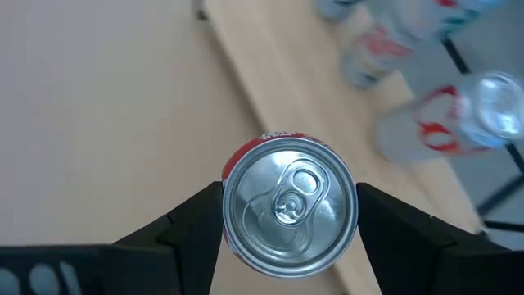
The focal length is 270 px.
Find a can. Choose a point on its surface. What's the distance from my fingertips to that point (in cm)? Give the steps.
Where the fingertips would meet: at (290, 193), depth ≈ 10.9 cm
Can: at (290, 208), depth ≈ 10.4 cm
Ahead = object depth - fingertip depth = 10.4 - 10.9 = -0.5 cm
Right of the fingertips ≈ 0.0 cm
Down from the fingertips ≈ 0.5 cm
Total distance = sqrt(ahead^2 + right^2 + down^2) = sqrt((-0.5)^2 + 0.0^2 + 0.5^2) = 0.7 cm
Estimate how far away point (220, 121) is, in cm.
32.7
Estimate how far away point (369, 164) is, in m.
0.305
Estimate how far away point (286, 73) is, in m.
0.308
